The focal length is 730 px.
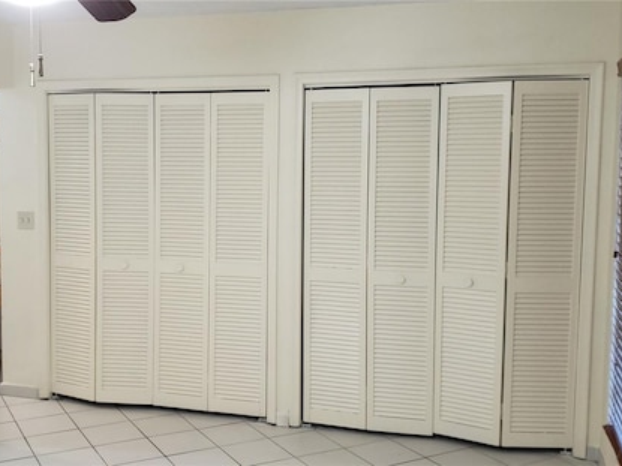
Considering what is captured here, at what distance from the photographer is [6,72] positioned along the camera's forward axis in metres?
4.16

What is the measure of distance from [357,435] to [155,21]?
99.0 inches

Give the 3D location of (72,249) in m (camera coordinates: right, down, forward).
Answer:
(-1.41, 0.10, 4.21)

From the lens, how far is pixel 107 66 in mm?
4073

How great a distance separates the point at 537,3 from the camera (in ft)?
11.8

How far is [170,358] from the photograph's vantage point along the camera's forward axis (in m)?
4.17

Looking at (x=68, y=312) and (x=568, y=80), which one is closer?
(x=568, y=80)

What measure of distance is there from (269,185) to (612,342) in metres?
1.86

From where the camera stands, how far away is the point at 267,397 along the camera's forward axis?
13.4ft

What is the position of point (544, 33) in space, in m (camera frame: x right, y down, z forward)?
(1.12, -0.96, 3.59)

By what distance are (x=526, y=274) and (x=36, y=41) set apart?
9.97 ft

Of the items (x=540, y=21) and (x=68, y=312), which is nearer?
(x=540, y=21)

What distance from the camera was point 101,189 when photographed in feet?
13.5

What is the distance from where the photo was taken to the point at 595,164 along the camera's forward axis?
3.58m

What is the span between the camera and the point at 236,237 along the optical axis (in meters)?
4.03

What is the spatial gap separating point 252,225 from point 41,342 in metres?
1.51

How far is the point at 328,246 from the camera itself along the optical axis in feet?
12.9

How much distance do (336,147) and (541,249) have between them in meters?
1.14

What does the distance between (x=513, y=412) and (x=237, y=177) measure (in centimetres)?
188

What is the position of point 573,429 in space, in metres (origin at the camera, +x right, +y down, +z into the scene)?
(1.29, 0.97, 3.72)
